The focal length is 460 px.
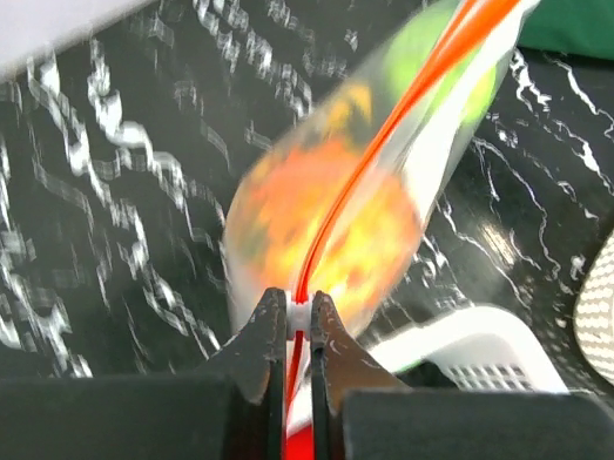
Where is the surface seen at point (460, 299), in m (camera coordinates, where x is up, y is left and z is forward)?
(-0.059, -0.131, 0.386)

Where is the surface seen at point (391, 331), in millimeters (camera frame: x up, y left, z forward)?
(-84, -70, 377)

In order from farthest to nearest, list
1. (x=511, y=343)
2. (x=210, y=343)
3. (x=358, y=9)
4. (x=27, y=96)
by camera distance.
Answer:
(x=358, y=9) → (x=27, y=96) → (x=210, y=343) → (x=511, y=343)

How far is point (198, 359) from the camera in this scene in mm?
362

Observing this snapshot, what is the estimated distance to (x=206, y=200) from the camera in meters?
0.387

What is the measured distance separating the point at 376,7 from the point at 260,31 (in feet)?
0.369

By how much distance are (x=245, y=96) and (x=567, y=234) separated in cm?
31.1

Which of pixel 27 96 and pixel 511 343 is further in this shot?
pixel 27 96

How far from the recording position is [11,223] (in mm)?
372

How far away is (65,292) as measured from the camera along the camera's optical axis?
365mm

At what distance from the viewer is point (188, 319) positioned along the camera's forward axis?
0.368 metres

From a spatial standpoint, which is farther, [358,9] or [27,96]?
[358,9]

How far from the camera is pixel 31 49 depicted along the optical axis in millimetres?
390

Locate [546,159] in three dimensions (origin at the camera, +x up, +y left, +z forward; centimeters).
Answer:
(6.5, -21.9, 41.7)

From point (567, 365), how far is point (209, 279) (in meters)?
0.311

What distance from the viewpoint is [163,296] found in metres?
0.370

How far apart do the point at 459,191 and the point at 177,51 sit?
0.919ft

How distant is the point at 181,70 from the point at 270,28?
0.296ft

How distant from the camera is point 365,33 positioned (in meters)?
0.427

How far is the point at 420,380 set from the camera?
0.346 m

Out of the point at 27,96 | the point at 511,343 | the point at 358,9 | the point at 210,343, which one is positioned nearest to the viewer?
the point at 511,343

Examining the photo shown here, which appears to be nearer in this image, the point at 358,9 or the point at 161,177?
the point at 161,177

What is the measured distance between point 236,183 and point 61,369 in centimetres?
20.2
